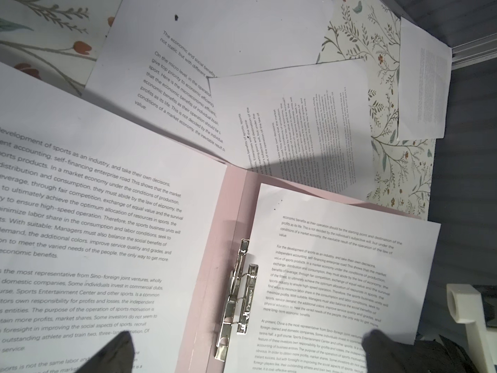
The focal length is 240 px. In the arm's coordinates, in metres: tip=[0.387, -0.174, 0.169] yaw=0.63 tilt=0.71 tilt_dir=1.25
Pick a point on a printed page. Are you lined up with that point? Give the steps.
Printed page: pixel (343, 259)
Going straight down, the gripper lands at: (150, 258)
Error right in the image: about 0.205 m
Error up in the image: about -0.019 m
Image right, in the arm's axes = (cos(yaw), sin(yaw)) = (cos(0.63), sin(0.63)) = (0.808, 0.589)
Image up, in the arm's axes = (-sin(yaw), cos(yaw)) = (-0.589, 0.808)
Move = error right * image right + error up * image up = 0.205 * (0.808, 0.589) + (-0.019) * (-0.589, 0.808) = (0.177, 0.105) m
New position = tip + move = (0.387, -0.174) + (0.177, 0.105) = (0.564, -0.069) m
Distance to move = sqrt(0.177^2 + 0.105^2) = 0.206 m
Lined up (within 0.02 m)? 0.206 >= 0.02, so no
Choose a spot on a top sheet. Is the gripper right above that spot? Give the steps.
Top sheet: pixel (177, 42)
Going straight down, the gripper lands at: (150, 258)
Error right in the image: about 0.027 m
Error up in the image: about 0.185 m
Image right, in the arm's axes = (cos(yaw), sin(yaw)) = (cos(0.63), sin(0.63)) = (0.808, 0.589)
Image up, in the arm's axes = (-sin(yaw), cos(yaw)) = (-0.589, 0.808)
Move = error right * image right + error up * image up = 0.027 * (0.808, 0.589) + 0.185 * (-0.589, 0.808) = (-0.087, 0.165) m
New position = tip + move = (0.387, -0.174) + (-0.087, 0.165) = (0.300, -0.009) m
Distance to move = sqrt((-0.087)^2 + 0.165^2) = 0.187 m
Lined up (within 0.02 m)? 0.187 >= 0.02, so no
